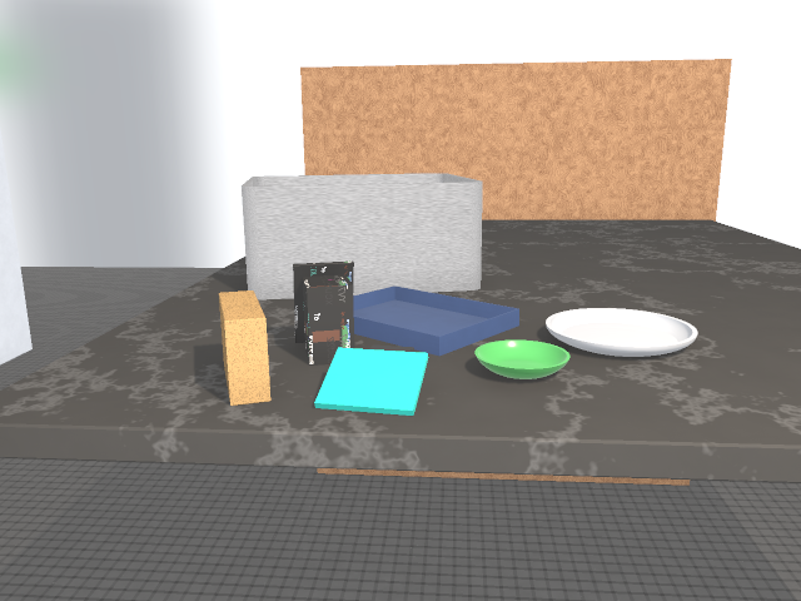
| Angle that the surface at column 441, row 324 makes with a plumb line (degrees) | 90 degrees |
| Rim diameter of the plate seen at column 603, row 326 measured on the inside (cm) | 14.6 cm |
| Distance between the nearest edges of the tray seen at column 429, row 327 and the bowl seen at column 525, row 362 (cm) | 4.5 cm |
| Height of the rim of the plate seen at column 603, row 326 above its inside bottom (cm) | 1.3 cm |
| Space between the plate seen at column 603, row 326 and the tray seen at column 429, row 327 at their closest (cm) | 3.9 cm |
